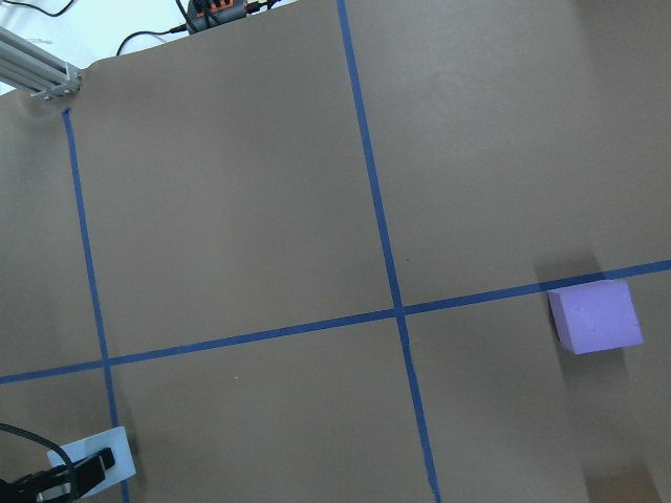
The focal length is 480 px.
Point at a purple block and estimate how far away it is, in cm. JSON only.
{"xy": [594, 313], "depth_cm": 45.9}
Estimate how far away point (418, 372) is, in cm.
55.1
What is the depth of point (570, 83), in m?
0.529
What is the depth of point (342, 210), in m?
0.580
